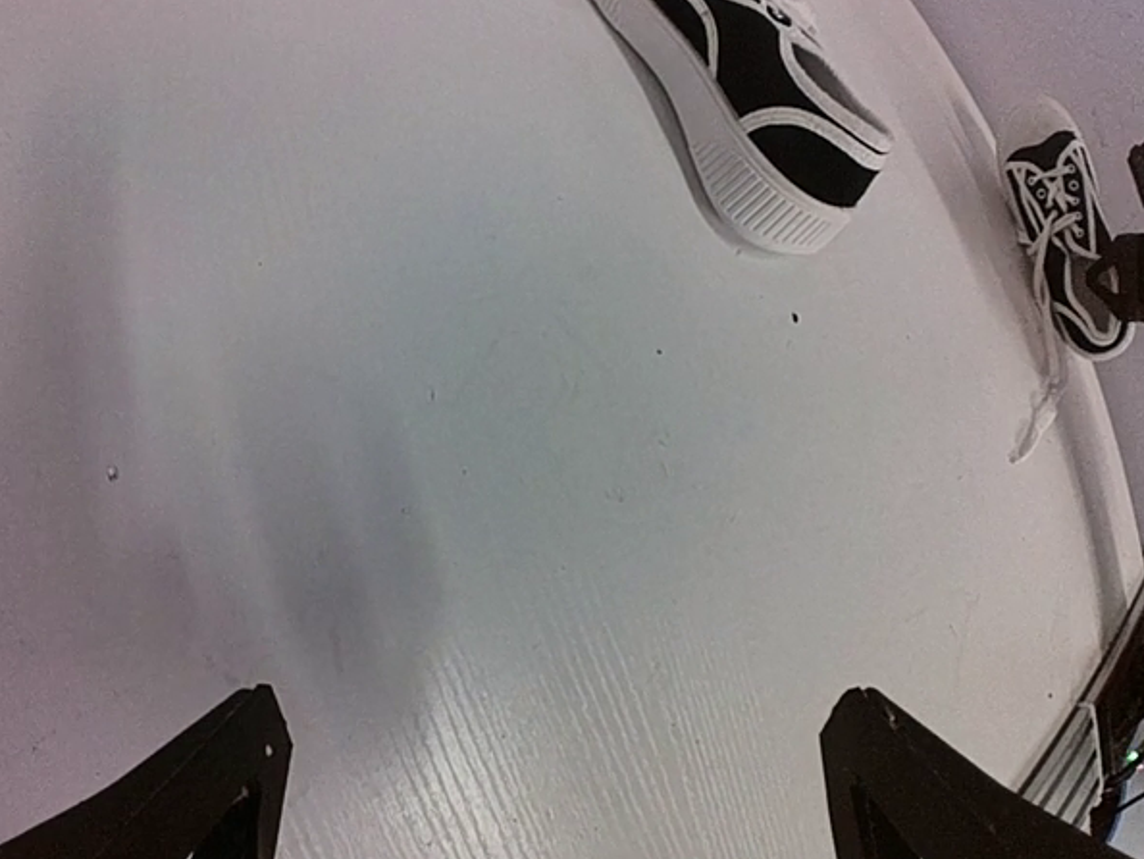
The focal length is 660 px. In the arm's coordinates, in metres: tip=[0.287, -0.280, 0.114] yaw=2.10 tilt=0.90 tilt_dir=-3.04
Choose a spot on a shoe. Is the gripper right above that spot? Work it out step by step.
Shoe: at (786, 151)
Where the gripper would land: (399, 676)
Gap right in the picture ≈ 0.135 m
Gap up in the picture ≈ 0.209 m
Picture right, in the arm's axes = (cos(yaw), sin(yaw)) = (cos(2.10), sin(2.10)) = (-0.505, 0.863)
Picture up, in the arm's axes = (-sin(yaw), cos(yaw)) = (-0.863, -0.505)
Move = gap right × picture right + gap up × picture up = 0.135 × (-0.505, 0.863) + 0.209 × (-0.863, -0.505) = (-0.249, 0.011) m
Goal = tip + move = (0.287, -0.280) + (-0.249, 0.011) = (0.038, -0.269) m
Distance to move = √((-0.249)² + 0.011²) = 0.249 m
Lined up (within 0.02 m)? 0.249 ≥ 0.02, so no
